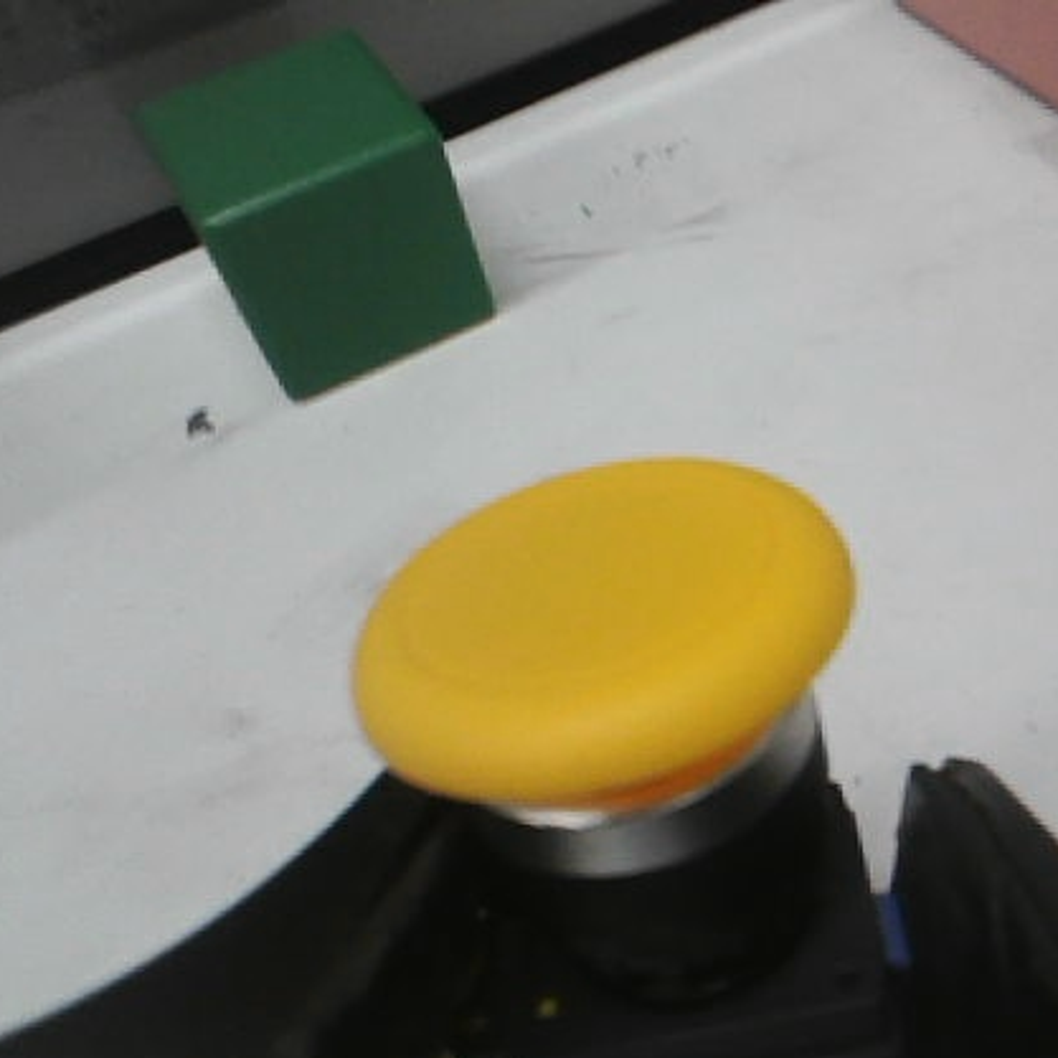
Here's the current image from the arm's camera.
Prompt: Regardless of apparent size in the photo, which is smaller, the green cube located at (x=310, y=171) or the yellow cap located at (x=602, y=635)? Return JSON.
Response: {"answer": "yellow cap"}

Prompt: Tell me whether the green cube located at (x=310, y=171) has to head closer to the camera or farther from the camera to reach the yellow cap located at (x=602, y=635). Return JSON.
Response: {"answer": "closer"}

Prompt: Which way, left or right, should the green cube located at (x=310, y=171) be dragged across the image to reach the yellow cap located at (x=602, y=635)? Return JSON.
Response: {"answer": "right"}

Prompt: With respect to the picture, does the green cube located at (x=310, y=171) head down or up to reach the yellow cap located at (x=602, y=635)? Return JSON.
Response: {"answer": "down"}

